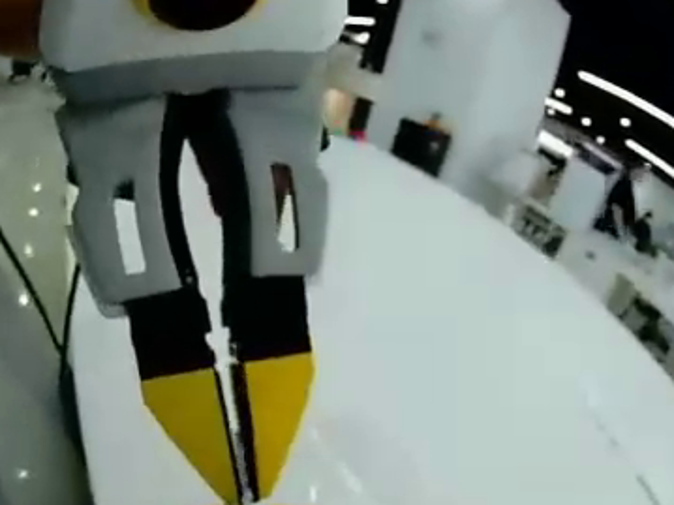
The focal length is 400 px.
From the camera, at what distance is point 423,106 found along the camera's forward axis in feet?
7.984

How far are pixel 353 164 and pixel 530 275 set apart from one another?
1.916ft

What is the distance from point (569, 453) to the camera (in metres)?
0.366

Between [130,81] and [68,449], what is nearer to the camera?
[130,81]

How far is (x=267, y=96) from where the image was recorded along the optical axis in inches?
4.51

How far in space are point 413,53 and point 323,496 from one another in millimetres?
2686

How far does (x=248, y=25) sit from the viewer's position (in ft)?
0.279

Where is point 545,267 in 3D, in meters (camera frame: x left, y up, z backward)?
(-0.585, -0.019, -1.004)

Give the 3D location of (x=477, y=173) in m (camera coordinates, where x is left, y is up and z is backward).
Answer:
(-0.955, 0.541, -2.531)

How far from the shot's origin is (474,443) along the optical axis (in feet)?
1.085

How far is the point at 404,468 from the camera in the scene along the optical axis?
281 millimetres

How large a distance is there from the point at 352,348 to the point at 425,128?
217.1 cm

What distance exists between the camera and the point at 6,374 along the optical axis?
0.192 m

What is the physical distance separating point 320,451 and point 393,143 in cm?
241.4

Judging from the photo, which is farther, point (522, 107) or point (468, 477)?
point (522, 107)

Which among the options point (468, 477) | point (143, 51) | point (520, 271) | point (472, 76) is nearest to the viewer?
point (143, 51)

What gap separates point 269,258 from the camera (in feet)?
0.370

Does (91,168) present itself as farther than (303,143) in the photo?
No

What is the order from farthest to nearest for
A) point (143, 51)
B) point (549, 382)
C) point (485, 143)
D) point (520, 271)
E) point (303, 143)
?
point (485, 143), point (520, 271), point (549, 382), point (303, 143), point (143, 51)

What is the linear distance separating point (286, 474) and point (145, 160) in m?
0.228

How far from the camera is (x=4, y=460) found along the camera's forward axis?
0.503 feet

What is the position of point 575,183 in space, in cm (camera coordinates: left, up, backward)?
(-144.2, 45.8, -205.9)

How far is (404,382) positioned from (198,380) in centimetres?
30.9
